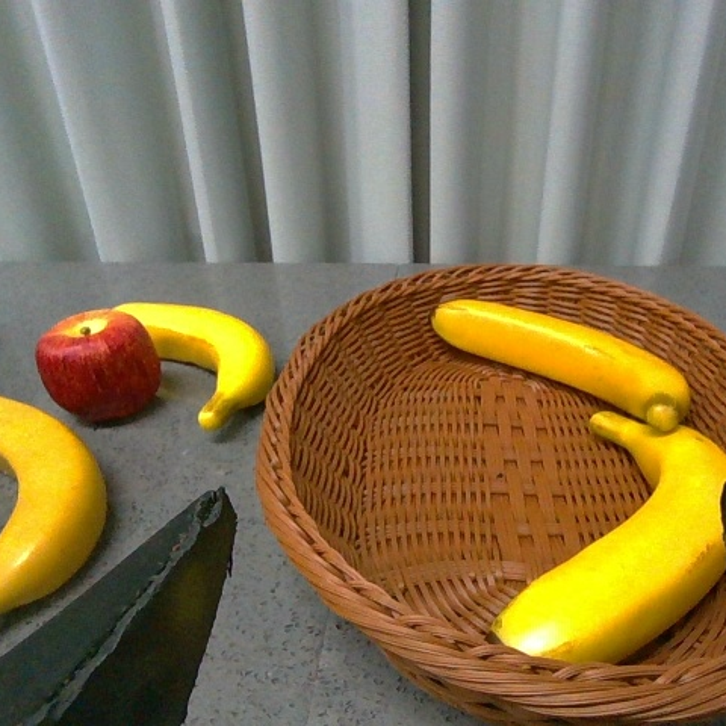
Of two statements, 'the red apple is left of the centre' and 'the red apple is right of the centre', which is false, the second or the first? the second
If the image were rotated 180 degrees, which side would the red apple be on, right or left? right
